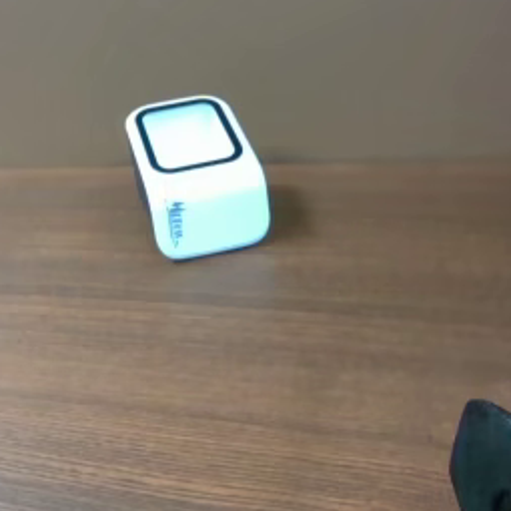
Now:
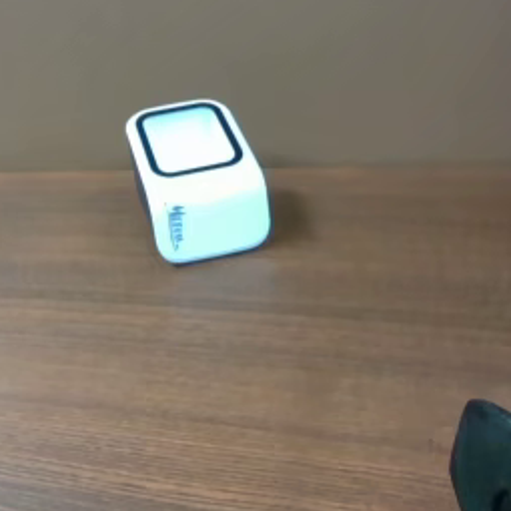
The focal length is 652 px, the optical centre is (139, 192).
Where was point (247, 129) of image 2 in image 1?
[246, 125]
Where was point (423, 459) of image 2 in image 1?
[423, 455]
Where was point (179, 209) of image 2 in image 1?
[179, 205]
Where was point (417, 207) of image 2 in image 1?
[417, 203]
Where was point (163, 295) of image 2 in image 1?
[163, 291]
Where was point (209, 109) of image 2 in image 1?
[208, 105]
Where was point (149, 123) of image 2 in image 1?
[148, 119]
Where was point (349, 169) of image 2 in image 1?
[349, 165]
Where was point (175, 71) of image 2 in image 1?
[174, 67]
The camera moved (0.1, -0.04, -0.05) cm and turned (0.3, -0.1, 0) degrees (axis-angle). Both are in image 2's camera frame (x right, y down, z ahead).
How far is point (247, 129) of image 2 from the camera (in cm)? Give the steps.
Same point in image 1: (246, 125)
Lens distortion: small
Corrected for the turn = (246, 125) rotated by (-0.3, 0.1, 0) degrees = (247, 128)
Shift in y = 128 − 129 = -1 px, too small to triangulate
Depth ≈ 62.6 cm
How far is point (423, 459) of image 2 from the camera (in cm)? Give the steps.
Same point in image 1: (423, 455)
Lens distortion: small
Corrected for the turn = (423, 455) rotated by (-0.3, 0.1, 0) degrees = (425, 459)
Shift in x = 425 − 423 = 2 px, too small to triangulate
Depth ≈ 30.9 cm
